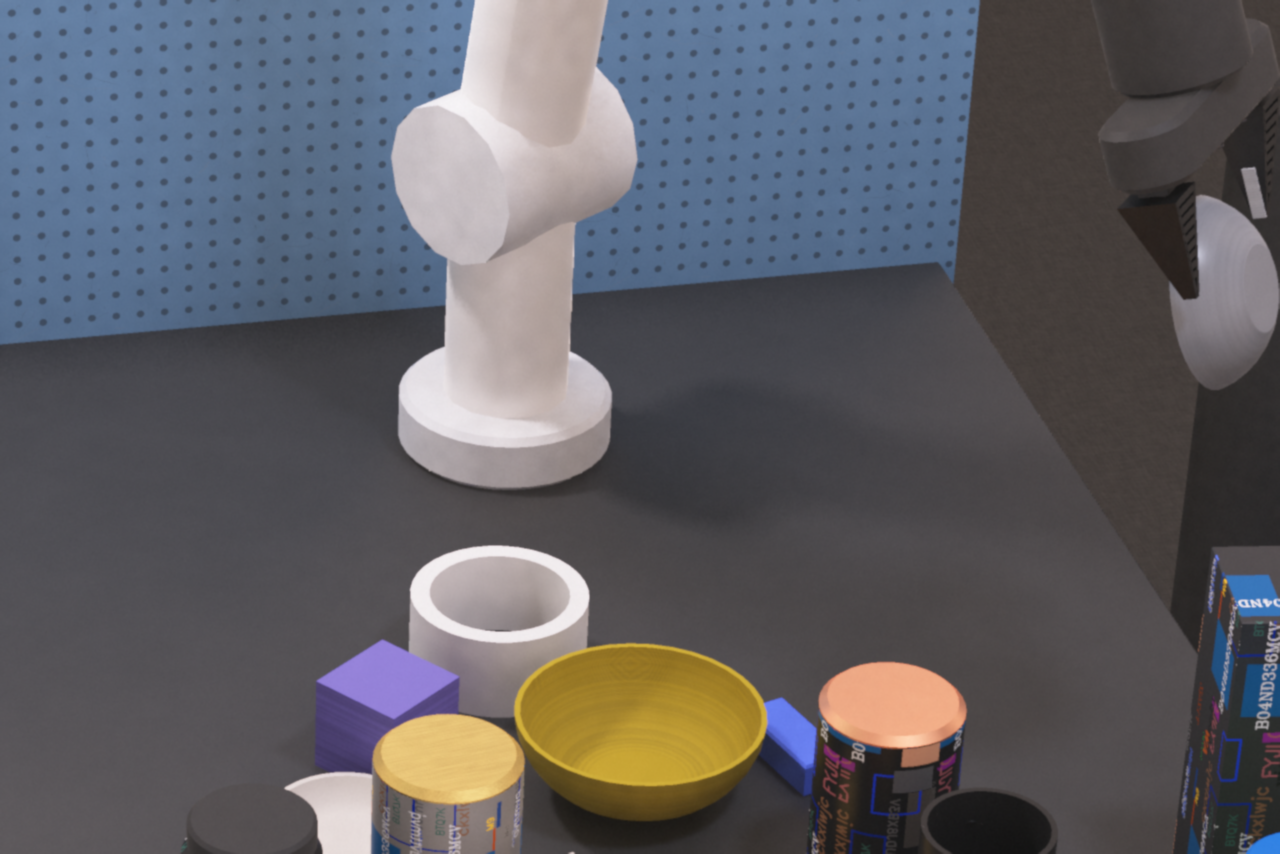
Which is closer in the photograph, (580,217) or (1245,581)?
(1245,581)

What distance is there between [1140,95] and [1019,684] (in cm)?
42.8

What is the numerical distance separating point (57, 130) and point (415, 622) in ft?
1.434

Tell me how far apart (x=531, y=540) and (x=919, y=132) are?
1.405 feet

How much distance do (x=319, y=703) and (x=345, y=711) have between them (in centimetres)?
1.8

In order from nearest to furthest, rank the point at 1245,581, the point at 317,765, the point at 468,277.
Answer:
1. the point at 1245,581
2. the point at 317,765
3. the point at 468,277

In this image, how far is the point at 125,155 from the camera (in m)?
2.783

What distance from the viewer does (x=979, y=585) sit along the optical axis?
2644mm

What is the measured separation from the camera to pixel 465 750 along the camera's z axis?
7.496 feet

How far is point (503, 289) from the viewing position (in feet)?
8.747

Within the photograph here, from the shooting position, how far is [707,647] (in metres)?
2.575

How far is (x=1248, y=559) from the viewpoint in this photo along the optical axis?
231.6 centimetres

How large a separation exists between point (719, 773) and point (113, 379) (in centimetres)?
57.6

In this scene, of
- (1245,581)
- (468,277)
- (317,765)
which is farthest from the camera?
(468,277)

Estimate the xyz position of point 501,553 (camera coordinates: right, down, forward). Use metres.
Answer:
(-0.076, 0.069, 2.558)

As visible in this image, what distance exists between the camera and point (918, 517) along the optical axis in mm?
2704

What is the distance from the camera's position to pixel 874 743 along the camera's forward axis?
231.3 centimetres

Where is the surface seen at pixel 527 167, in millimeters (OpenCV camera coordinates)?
(-63, -144, 2608)

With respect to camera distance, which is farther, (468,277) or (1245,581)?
(468,277)

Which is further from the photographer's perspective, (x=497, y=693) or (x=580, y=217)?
(x=580, y=217)

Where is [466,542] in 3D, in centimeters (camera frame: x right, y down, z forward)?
(-9.8, 6.5, 265.7)

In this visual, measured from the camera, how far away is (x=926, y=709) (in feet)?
7.660

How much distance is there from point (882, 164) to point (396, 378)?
0.345m
